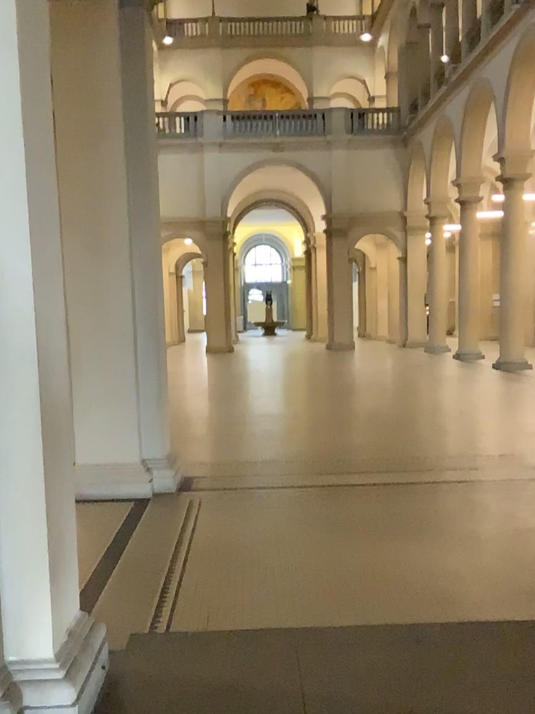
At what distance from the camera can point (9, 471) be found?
3.33 metres

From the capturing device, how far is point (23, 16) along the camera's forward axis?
332 centimetres

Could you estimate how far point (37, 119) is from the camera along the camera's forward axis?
337 centimetres

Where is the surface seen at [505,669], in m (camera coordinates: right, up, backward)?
(0.99, -1.30, -3.88)

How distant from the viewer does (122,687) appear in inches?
150

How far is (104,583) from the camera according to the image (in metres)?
4.82

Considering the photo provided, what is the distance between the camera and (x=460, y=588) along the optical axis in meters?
4.86

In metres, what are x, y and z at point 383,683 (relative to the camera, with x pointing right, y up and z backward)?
(0.47, -1.32, -3.78)

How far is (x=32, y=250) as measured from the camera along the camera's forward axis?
10.9ft

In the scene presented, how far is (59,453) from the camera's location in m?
3.52

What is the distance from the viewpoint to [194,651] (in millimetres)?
4168

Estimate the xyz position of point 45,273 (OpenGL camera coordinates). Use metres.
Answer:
(-0.78, 0.29, -3.40)
